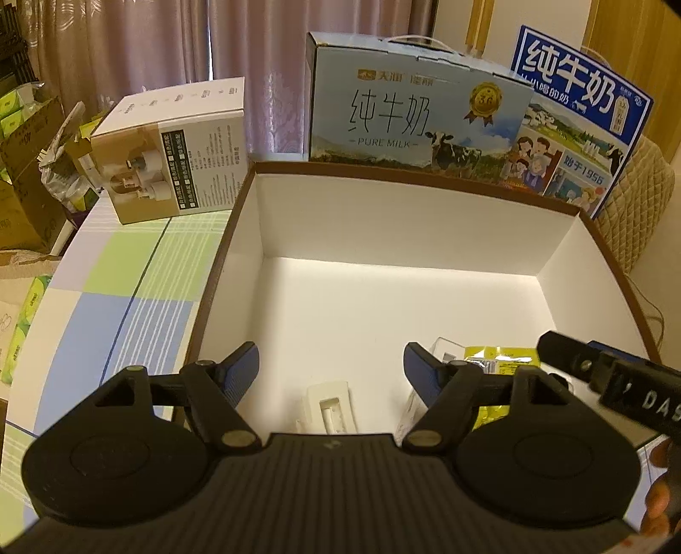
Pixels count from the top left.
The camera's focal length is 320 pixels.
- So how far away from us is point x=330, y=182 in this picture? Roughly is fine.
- Somewhere near 10 inches.
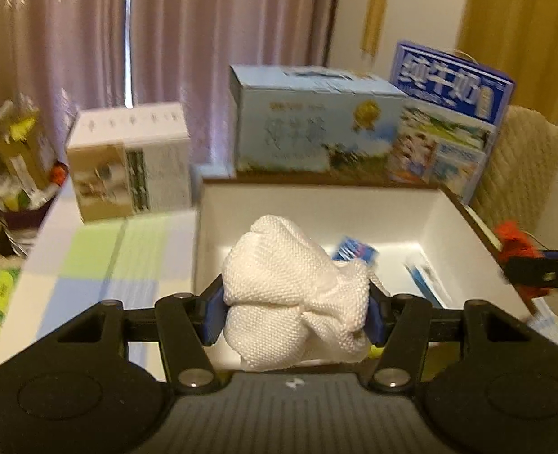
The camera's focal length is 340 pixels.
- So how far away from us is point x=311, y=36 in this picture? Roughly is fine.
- Somewhere near 48 inches.
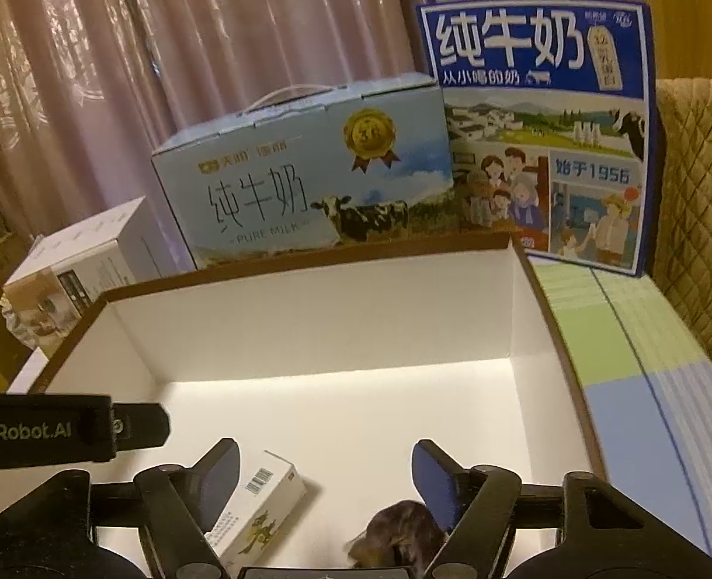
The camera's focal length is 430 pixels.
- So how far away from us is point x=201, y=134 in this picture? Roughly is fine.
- Somewhere near 15 inches.
